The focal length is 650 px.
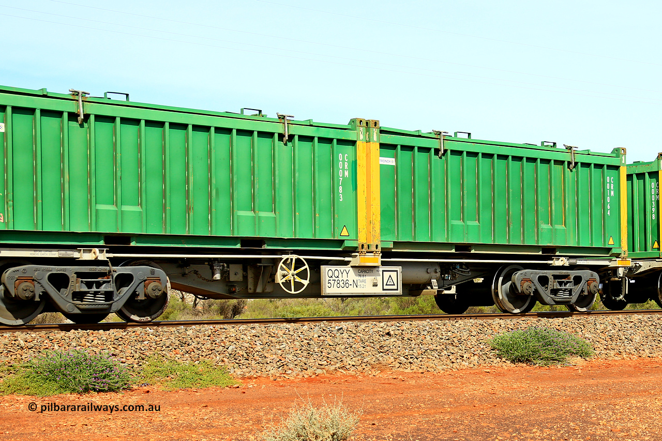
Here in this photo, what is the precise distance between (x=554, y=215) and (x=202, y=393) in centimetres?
1008

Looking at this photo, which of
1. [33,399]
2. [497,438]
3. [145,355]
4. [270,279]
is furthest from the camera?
[270,279]

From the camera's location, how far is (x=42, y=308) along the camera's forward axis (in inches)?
403

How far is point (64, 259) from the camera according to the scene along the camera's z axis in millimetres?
10398

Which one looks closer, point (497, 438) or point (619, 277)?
point (497, 438)

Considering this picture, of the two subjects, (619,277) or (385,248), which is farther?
(619,277)

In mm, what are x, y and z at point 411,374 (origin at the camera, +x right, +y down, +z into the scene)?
(1130, 2152, 9008)

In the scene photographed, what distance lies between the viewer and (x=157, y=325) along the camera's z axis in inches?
423

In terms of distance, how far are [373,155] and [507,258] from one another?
421 centimetres

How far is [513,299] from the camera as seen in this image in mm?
14359

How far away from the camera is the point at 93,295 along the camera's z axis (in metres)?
10.3

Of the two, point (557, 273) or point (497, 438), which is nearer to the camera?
point (497, 438)

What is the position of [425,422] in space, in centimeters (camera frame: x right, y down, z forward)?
(93, 197, 630)

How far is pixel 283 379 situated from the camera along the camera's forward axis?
8.46 m

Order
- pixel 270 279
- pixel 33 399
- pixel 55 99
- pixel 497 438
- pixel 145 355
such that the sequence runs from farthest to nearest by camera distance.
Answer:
pixel 270 279, pixel 55 99, pixel 145 355, pixel 33 399, pixel 497 438

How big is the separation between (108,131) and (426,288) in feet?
23.5

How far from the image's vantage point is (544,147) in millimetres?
15016

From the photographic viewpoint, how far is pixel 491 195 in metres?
14.1

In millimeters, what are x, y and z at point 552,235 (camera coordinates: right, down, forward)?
(5036, 342, 14695)

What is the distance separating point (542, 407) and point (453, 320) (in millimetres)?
5217

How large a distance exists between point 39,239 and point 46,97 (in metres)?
2.27

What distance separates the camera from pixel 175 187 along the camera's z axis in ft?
36.8

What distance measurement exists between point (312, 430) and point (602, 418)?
3.03 meters
